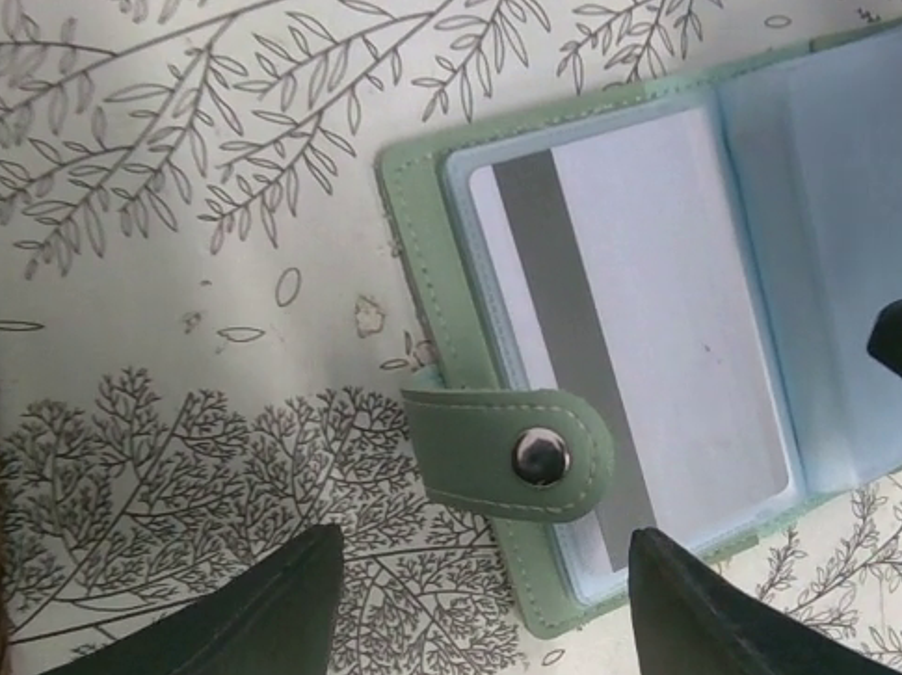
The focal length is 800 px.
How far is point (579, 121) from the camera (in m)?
0.16
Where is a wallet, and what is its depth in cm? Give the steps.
Pixel: (666, 231)
Endpoints: (672, 77), (780, 521)
Size in pixels = √((780 − 672)² + (521 − 77)²) = 457 px
Real size ≈ 10.2 cm
Distance from the camera = focal length × real size / size in pixels = 800 × 10.2 / 457 = 17.9 cm
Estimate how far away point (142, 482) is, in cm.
14.4
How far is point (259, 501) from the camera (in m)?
0.15
